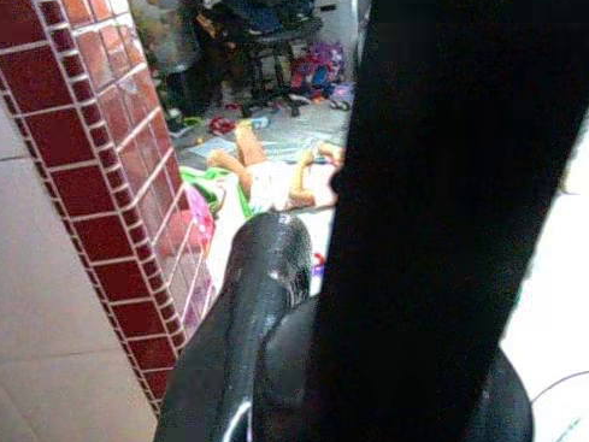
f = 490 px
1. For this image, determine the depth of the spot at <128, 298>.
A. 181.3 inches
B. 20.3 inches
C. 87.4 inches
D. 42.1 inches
B
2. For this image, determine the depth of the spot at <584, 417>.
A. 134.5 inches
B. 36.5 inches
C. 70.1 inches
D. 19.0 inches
B
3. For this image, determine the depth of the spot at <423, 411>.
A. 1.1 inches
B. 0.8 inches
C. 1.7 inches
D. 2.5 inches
D
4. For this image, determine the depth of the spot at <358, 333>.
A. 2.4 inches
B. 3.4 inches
A
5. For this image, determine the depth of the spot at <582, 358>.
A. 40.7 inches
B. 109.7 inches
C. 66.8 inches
A
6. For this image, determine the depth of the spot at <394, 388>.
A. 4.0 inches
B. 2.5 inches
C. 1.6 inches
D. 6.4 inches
B
